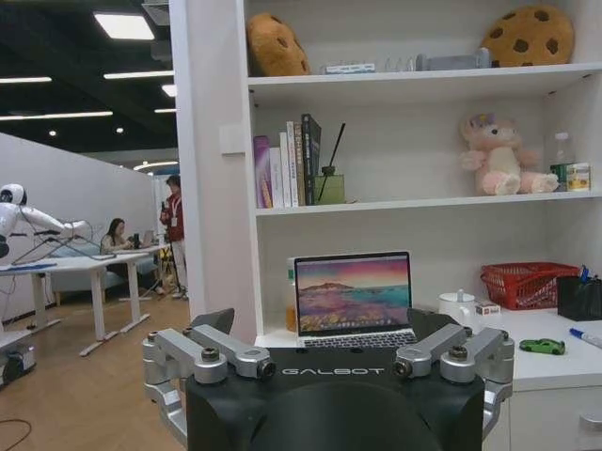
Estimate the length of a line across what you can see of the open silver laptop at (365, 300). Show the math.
True size ≈ 29.9 cm
Endpoints: (297, 305), (411, 298)
Apparent size = √((411 − 297)² + (305 − 298)²) = 114 px
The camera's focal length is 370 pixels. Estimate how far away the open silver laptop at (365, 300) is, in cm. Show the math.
Depth = focal length × true size ÷ apparent size = 370 × 29.9 ÷ 114 = 97.0 cm
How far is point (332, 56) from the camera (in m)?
1.212
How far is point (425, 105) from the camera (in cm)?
123.1
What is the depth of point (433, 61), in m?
1.051
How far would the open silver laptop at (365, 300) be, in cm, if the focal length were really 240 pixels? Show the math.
Depth = focal length × true size ÷ apparent size = 240 × 29.9 ÷ 114 = 62.9 cm
